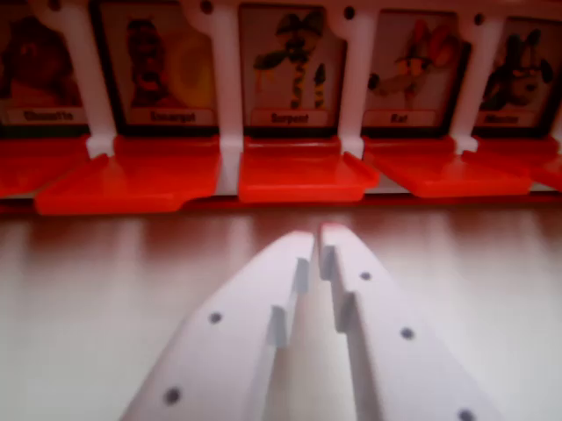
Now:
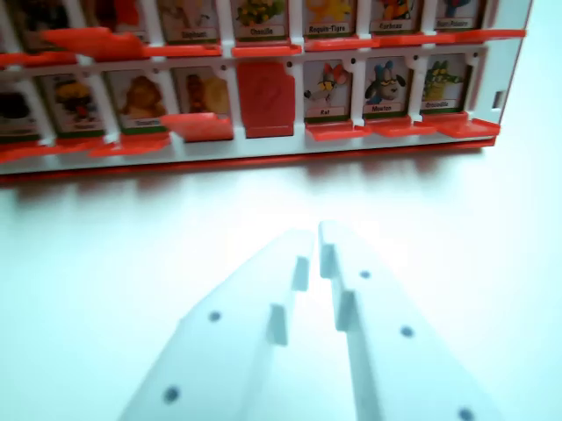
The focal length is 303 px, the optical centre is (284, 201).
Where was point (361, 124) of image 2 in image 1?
[471, 146]
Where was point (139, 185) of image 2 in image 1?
[33, 235]
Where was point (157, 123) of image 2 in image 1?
[67, 118]
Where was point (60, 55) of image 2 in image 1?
out of view
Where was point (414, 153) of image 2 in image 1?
[531, 199]
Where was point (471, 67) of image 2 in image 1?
out of view
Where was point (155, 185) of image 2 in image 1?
[67, 236]
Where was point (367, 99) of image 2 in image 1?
[481, 100]
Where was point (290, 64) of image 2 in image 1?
[350, 13]
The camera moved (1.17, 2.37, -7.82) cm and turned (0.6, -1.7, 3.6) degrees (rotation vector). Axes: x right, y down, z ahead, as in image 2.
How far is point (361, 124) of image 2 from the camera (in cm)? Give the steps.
Same point in image 1: (471, 146)
Lens distortion: small
With the camera's turn undone = (471, 146) rotated by (-0.6, 1.7, -3.6) degrees = (479, 136)
Disparity in x = 479 - 361 = 118 px
Pixels from centre = 479 - 284 = 195 px
Depth = (focal length * move right - pixels from centre * move ahead) / disparity = (303 * 1.17 - 195 * (-7.82)) / 118 = (354.51 - (-1524.9)) / 118 = 1879.41 / 118 = 15.9 cm
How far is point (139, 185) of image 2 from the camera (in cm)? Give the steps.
Same point in image 1: (33, 235)
Lens distortion: small
With the camera's turn undone = (33, 235) rotated by (-0.6, 1.7, -3.6) degrees = (50, 252)
Disparity in x = 50 - 139 = -89 px
Pixels from centre = 50 - 284 = -234 px
Depth = (focal length * move right - pixels from centre * move ahead) / disparity = (303 * 1.17 - (-234) * (-7.82)) / (-89) = (354.51 - 1829.88) / (-89) = -1475.37 / (-89) = 16.6 cm
